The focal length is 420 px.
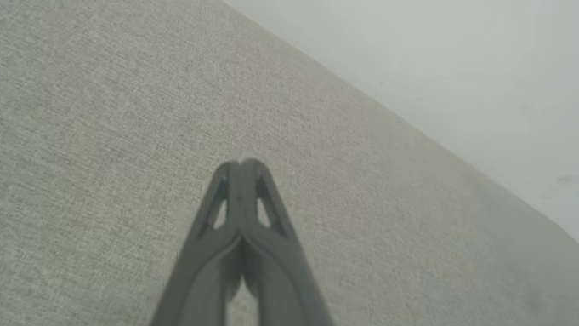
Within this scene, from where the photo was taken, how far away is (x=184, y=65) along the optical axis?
29.6 centimetres

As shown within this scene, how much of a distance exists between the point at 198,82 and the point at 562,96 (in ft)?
2.21

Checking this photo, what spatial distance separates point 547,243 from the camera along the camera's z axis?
0.54m

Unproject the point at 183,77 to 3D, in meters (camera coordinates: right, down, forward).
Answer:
(-0.075, -0.061, 0.288)

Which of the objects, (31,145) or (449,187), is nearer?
(31,145)

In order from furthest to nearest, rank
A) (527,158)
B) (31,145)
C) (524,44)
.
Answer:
1. (527,158)
2. (524,44)
3. (31,145)

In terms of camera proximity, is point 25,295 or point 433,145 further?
point 433,145

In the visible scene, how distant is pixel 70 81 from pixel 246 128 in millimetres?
119

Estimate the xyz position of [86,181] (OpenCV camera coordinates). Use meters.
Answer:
(-0.098, 0.009, 0.194)

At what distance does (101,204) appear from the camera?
0.19m

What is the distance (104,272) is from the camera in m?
0.18

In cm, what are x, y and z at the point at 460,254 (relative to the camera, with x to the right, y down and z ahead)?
(14.5, 7.8, 37.3)

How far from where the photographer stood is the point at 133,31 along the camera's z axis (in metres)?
0.29

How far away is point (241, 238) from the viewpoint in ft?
0.27

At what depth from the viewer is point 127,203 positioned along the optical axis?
201mm

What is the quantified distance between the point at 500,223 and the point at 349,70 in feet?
1.06

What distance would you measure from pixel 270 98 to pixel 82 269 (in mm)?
210

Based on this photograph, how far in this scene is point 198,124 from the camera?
26.5 centimetres

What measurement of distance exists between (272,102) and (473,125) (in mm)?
535

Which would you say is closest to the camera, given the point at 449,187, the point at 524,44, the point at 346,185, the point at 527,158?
the point at 346,185

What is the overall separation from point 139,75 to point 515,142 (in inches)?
28.65

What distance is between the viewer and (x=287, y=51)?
17.20 inches

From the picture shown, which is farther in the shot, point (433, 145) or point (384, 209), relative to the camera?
point (433, 145)
